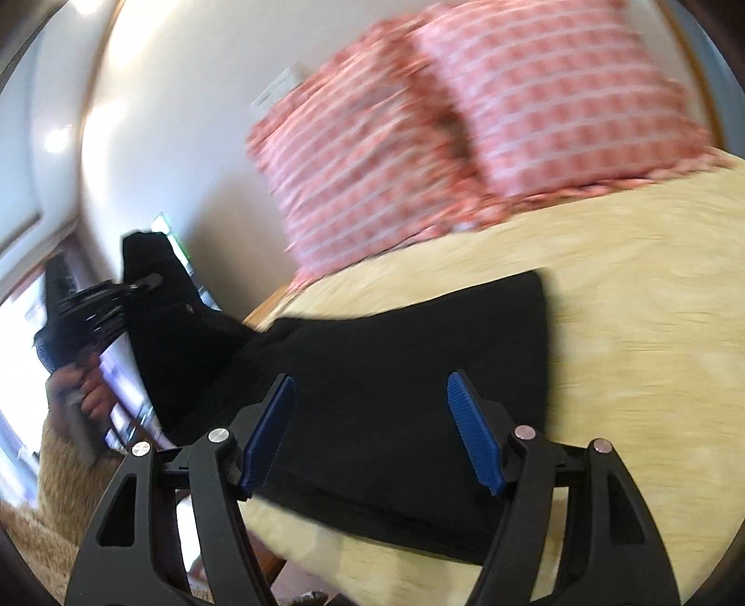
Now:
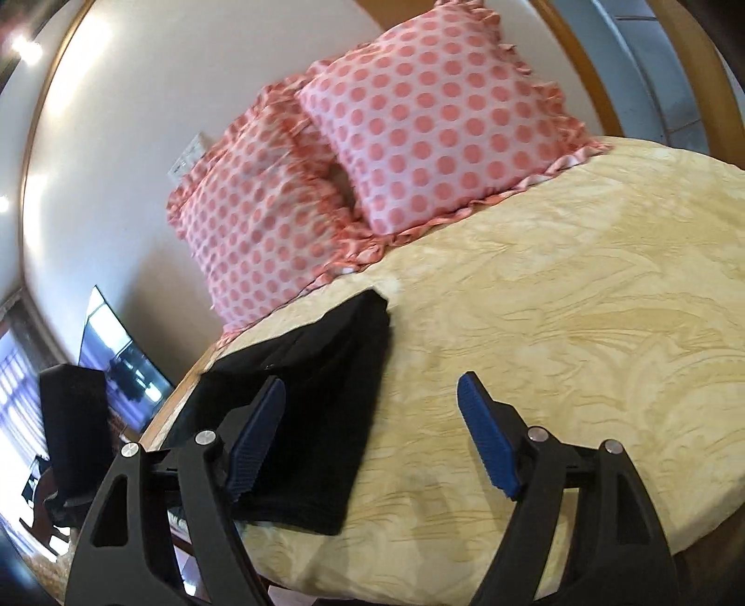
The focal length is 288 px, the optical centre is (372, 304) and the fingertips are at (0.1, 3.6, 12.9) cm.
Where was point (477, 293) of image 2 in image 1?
[649, 283]
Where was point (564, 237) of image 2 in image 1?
[718, 244]
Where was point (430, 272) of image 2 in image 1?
[579, 245]
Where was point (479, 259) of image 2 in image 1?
[635, 244]
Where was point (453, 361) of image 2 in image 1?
[640, 357]
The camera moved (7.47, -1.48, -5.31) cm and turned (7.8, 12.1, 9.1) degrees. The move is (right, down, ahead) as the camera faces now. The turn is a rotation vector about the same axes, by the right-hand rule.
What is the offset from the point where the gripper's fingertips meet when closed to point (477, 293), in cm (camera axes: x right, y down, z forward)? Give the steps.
Same point in image 1: (649, 283)
Lens distortion: too large to triangulate
Depth by eye: about 22.9 cm
Right of the camera: about 8.8 cm
Down from the camera: about -0.9 cm
From the fingertips = (right, down, depth) - fingertips = (8.8, -0.9, 22.9) - (0.1, 3.6, 12.9) = (8.7, -4.5, 10.0) cm
Would the fingertips close on that exact spot? no
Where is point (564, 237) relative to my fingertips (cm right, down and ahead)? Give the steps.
Same point in image 1: (718, 244)
Lens distortion: too large to triangulate
Depth by eye: about 20.8 cm
Right of the camera: about 17.0 cm
Down from the camera: about -6.0 cm
From the fingertips = (right, down, depth) - fingertips = (17.0, -6.0, 20.8) - (0.1, 3.6, 12.9) = (16.9, -9.6, 7.9) cm
Would the fingertips close on that exact spot? no
